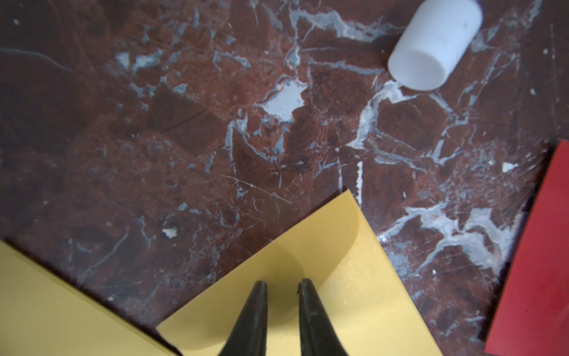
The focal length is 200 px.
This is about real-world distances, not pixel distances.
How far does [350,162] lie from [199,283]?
9.1cm

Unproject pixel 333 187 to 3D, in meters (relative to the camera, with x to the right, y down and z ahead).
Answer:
(0.025, 0.005, 0.097)

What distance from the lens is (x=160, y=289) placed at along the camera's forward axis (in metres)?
0.096

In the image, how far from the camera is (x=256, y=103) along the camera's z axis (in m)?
0.091

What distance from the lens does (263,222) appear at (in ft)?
0.316

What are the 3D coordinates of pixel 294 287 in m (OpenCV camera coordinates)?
(0.006, 0.051, 0.098)

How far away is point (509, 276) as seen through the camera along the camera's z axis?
10.5 centimetres

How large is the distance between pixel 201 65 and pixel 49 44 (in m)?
0.062

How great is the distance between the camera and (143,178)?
0.090 metres

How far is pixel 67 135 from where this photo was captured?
0.086 m

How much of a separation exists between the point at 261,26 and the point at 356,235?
0.331 feet

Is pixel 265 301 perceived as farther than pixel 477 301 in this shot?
No

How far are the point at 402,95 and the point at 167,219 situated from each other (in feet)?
0.406

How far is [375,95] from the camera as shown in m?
0.094

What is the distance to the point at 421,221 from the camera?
0.102m

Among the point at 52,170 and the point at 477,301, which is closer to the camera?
the point at 52,170

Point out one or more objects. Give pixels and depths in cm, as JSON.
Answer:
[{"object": "yellow envelope", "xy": [323, 278], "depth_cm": 9.9}]
